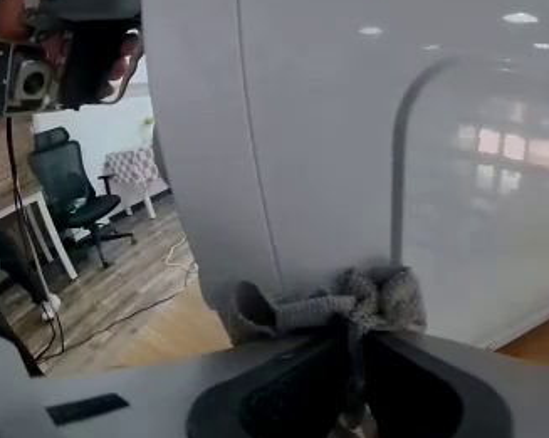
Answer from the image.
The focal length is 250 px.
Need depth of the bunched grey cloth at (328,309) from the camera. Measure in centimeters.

Approximately 9.9 centimeters.

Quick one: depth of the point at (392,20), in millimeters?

The camera is 68 millimeters from the point at (392,20).

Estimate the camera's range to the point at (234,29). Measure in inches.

About 2.9 inches.

